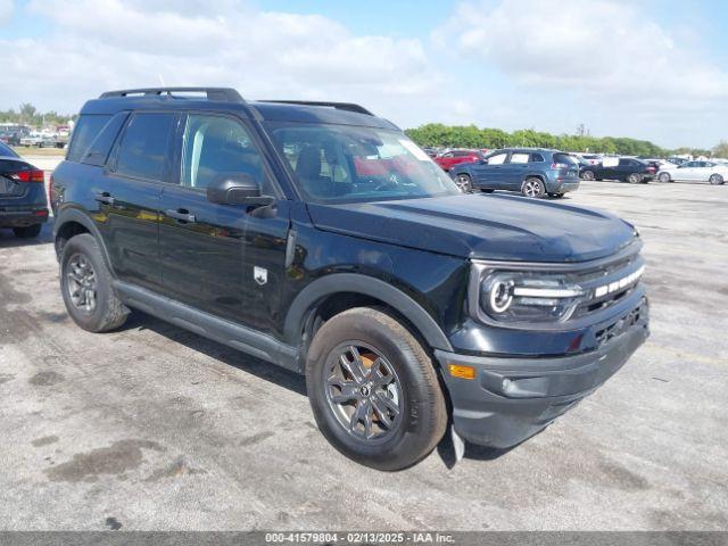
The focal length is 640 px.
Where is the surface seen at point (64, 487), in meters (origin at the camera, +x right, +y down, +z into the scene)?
(-1.47, 1.05, 3.13)

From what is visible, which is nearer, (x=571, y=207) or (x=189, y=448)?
(x=189, y=448)

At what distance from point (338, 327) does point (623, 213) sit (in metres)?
15.5

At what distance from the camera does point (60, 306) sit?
6305 mm

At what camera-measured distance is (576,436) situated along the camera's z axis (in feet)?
12.5

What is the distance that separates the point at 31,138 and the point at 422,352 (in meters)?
64.5

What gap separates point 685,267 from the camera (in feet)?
30.2

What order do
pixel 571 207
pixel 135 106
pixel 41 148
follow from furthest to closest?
pixel 41 148 → pixel 135 106 → pixel 571 207

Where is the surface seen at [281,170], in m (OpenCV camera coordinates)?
(-0.49, -0.61, 3.78)

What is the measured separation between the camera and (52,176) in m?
5.71

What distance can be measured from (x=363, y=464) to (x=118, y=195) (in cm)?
283

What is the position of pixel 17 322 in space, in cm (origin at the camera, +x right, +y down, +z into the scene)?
(-311, 44, 573)

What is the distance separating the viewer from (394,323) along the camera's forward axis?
10.5 ft

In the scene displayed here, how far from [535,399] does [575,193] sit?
23.9 meters

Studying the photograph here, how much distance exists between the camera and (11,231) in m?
10.6

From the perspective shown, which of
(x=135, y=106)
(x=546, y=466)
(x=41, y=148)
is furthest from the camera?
(x=41, y=148)

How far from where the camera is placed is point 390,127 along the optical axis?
194 inches

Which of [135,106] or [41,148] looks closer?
[135,106]

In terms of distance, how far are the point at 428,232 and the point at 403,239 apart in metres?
0.13

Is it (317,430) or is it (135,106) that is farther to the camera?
(135,106)

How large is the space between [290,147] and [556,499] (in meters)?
2.48

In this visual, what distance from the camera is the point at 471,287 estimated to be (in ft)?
9.44

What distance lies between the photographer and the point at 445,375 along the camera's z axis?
2994mm
